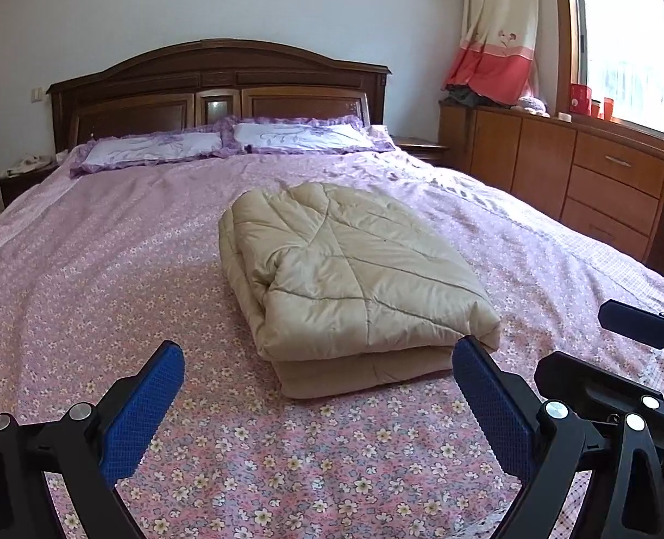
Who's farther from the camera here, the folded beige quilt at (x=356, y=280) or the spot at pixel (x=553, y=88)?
the spot at pixel (x=553, y=88)
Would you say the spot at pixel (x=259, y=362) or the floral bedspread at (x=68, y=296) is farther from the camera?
the floral bedspread at (x=68, y=296)
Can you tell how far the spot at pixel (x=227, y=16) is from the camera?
about 1.406 m
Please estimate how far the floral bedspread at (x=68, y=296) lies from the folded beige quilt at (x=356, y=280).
about 0.359 m
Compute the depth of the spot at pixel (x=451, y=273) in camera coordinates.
about 0.253 m
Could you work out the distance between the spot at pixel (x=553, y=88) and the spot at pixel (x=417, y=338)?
about 2.202 m
